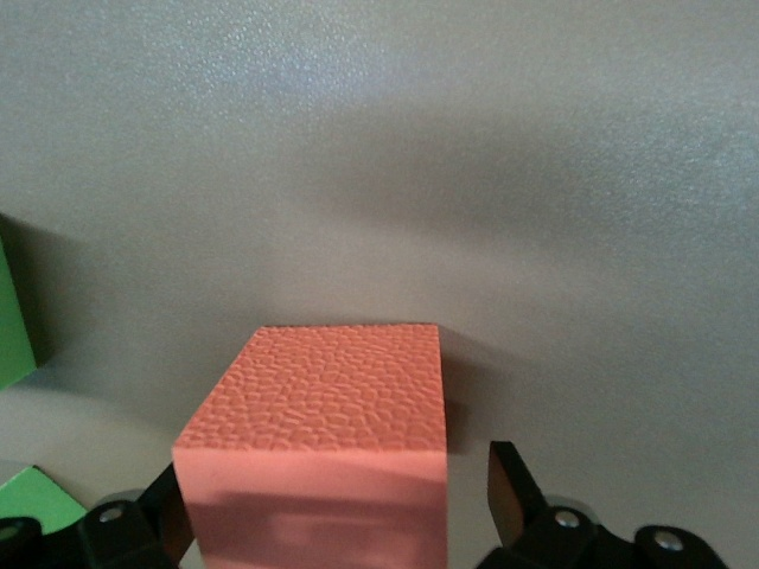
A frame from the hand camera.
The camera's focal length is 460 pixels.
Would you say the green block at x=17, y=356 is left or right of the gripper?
left
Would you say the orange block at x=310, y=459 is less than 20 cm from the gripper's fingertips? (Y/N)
Y
